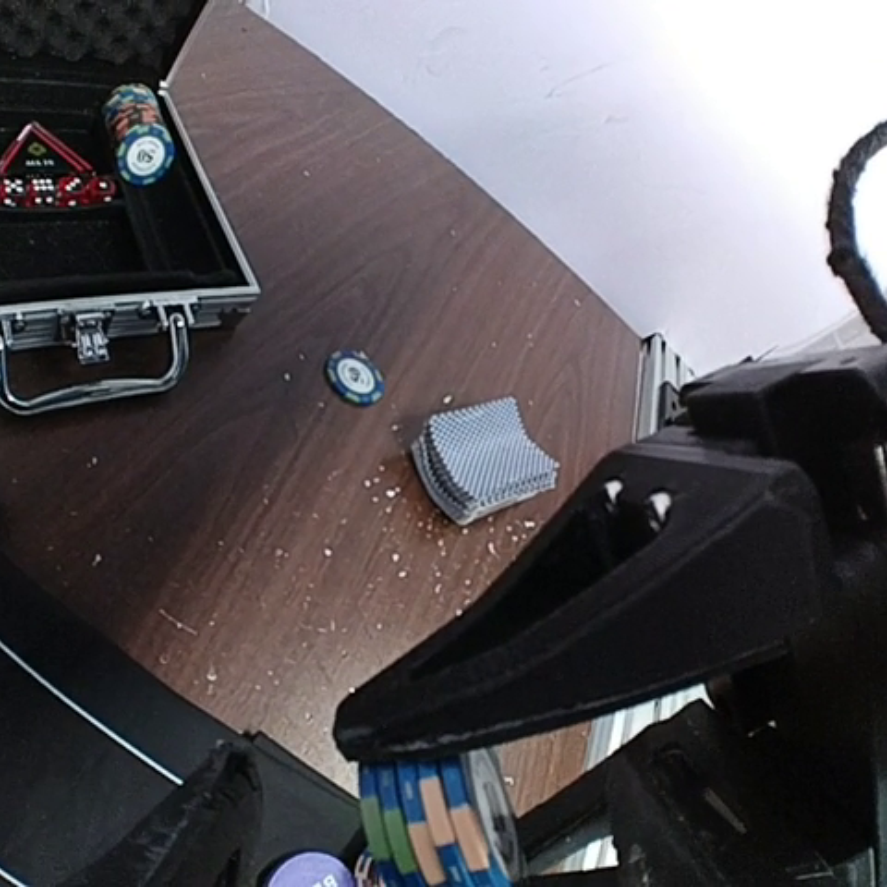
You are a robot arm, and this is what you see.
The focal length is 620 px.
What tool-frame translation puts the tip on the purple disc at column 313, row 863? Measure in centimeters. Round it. left by 5 centimeters, then down by 15 centimeters, then forward by 6 centimeters
